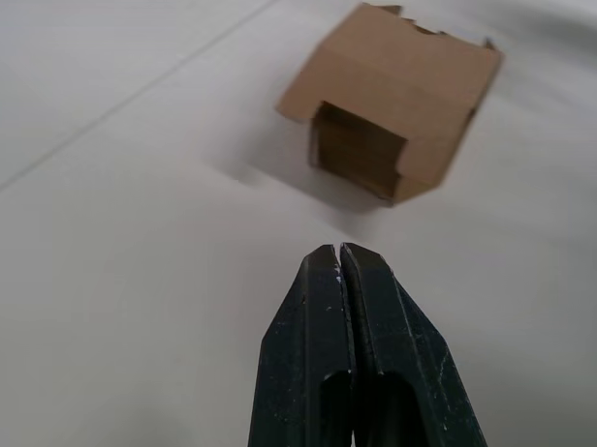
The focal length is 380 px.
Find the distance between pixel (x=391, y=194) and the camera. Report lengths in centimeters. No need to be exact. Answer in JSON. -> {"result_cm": 24}
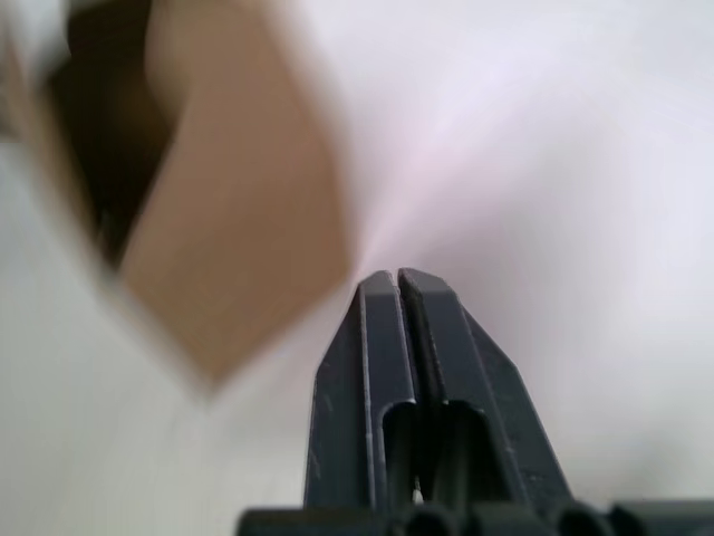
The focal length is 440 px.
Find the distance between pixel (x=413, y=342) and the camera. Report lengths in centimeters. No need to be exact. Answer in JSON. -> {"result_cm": 7}
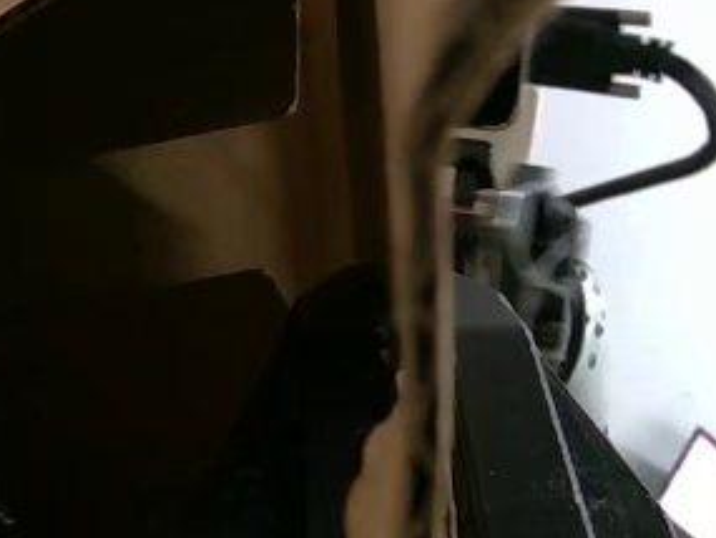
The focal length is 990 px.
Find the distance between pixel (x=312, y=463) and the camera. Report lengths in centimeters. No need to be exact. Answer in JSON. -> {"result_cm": 7}
